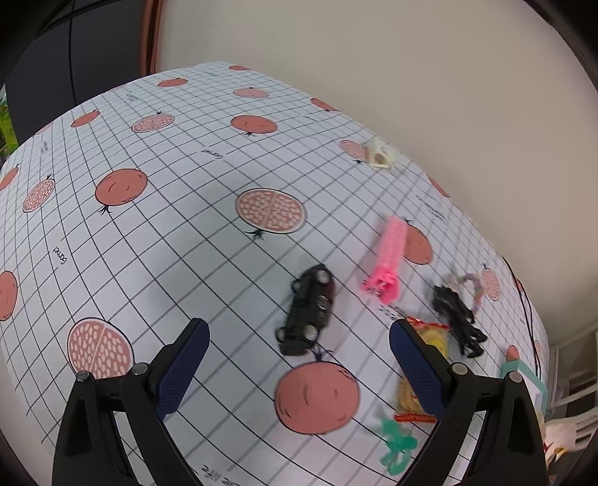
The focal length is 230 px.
Zoomed in at the bottom of this image and scrolling up, which of the pink comb or the pale clip comes into view first? Return JSON. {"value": "the pink comb"}
Pulled directly away from the camera, would the pink comb lead the way ahead of the pale clip? Return JSON. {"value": "no"}
If the black toy car and the pale clip swapped places, would the black toy car end up closer to the camera than it is now? Return JSON. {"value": "no"}
